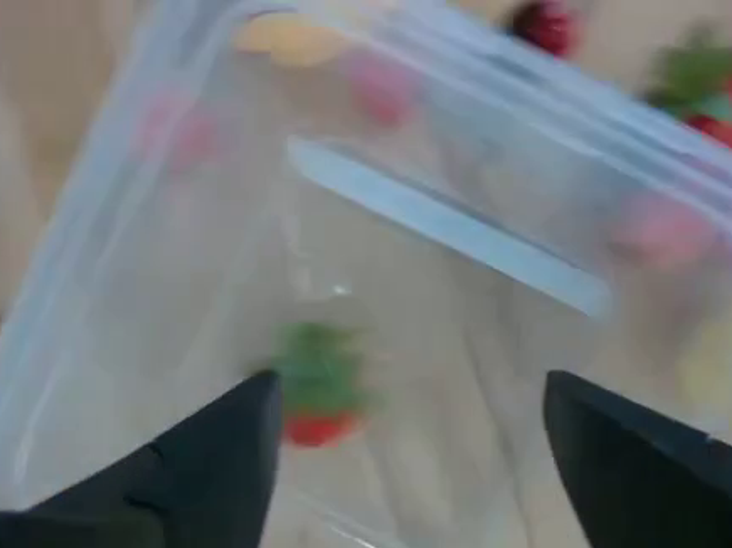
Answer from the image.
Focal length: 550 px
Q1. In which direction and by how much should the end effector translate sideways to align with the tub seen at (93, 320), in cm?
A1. 11.3 cm to the left

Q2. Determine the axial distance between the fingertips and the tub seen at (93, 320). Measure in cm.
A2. 8.7 cm

